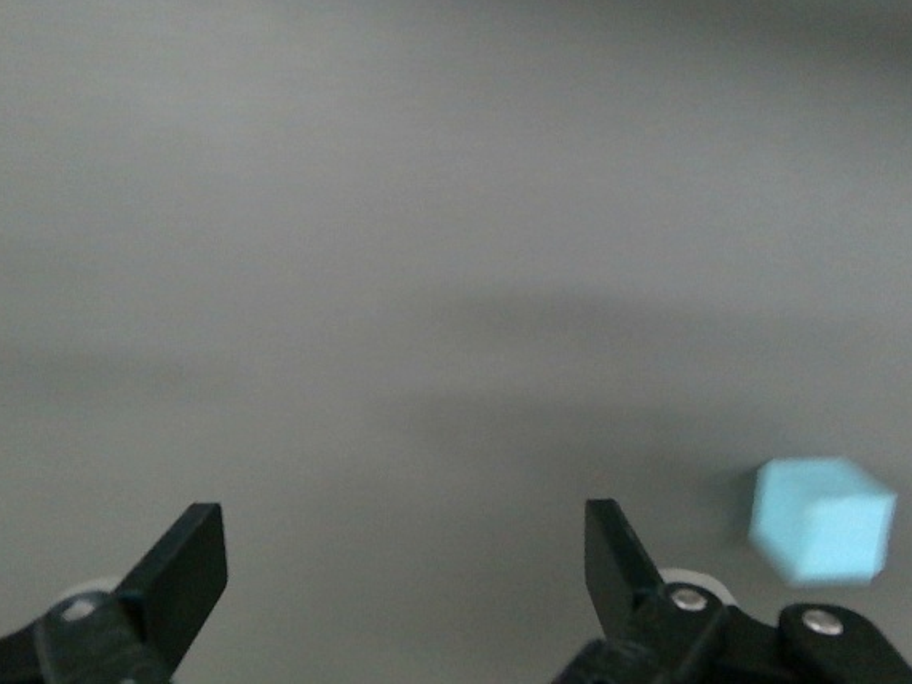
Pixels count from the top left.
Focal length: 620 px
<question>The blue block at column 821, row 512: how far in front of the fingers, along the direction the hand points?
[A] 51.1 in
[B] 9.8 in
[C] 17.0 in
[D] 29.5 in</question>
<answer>[B] 9.8 in</answer>
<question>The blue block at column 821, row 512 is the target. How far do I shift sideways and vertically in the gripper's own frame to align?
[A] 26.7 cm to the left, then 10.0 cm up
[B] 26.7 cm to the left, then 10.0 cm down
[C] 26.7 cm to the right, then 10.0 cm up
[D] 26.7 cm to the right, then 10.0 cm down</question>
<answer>[D] 26.7 cm to the right, then 10.0 cm down</answer>
